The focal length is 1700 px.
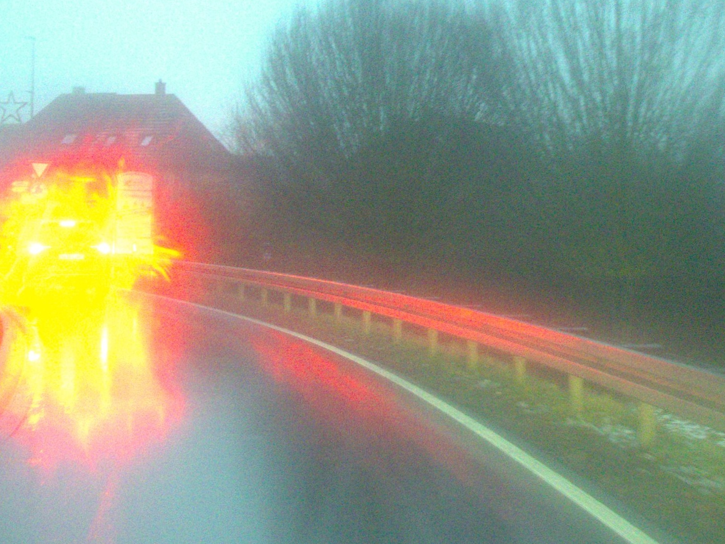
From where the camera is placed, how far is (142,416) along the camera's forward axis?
47.5 meters

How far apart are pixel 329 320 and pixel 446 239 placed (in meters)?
8.47

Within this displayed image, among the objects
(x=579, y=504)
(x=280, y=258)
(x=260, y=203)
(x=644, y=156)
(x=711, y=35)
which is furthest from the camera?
(x=280, y=258)

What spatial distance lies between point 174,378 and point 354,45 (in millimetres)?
16487

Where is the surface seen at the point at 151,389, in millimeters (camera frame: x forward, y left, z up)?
(47540, 5906, -3259)

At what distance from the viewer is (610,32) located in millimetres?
22577

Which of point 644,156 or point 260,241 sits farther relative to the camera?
point 260,241

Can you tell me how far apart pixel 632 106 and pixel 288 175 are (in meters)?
12.4

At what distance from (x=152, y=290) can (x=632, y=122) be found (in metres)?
21.7

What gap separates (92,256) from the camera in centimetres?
3545

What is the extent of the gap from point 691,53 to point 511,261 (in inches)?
747

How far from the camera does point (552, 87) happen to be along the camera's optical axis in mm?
22442

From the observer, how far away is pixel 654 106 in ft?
77.5

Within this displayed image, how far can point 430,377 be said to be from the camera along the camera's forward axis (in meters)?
18.3

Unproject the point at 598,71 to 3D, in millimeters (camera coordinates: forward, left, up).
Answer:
(22507, -3144, 2657)

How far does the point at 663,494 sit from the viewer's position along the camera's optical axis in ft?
33.4

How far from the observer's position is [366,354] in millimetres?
19868

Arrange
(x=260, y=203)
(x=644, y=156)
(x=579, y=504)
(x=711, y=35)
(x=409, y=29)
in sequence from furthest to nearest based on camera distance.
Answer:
(x=260, y=203)
(x=409, y=29)
(x=644, y=156)
(x=711, y=35)
(x=579, y=504)

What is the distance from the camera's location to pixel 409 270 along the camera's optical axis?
35500 mm

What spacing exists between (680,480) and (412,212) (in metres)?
24.8

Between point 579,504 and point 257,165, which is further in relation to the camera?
point 257,165

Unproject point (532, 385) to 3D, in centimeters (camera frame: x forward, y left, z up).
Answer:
(1556, -156, -103)

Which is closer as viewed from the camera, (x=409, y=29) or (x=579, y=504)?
(x=579, y=504)
